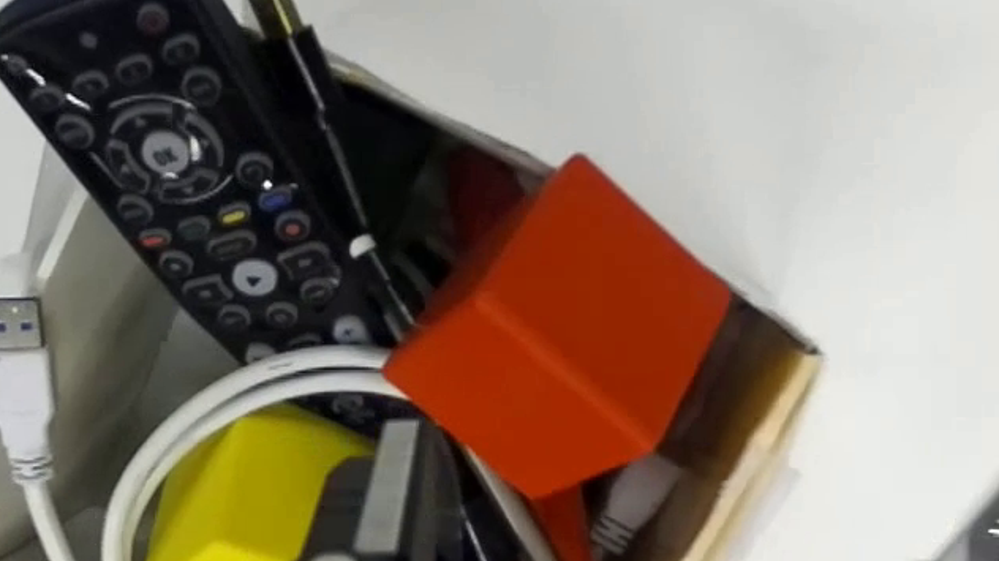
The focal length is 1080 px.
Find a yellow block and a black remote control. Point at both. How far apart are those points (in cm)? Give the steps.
Yellow block: pixel (242, 492), depth ≈ 27.1 cm
Black remote control: pixel (128, 65), depth ≈ 22.4 cm
Difference across the image ≈ 9.7 cm
Depth difference = 27.1 - 22.4 = 4.7 cm
Distance = √(difference across the image² + depth difference²) = √(9.7² + 4.7²) = 10.8 cm
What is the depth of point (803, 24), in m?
0.33
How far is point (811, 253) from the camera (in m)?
0.34
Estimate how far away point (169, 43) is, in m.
0.22
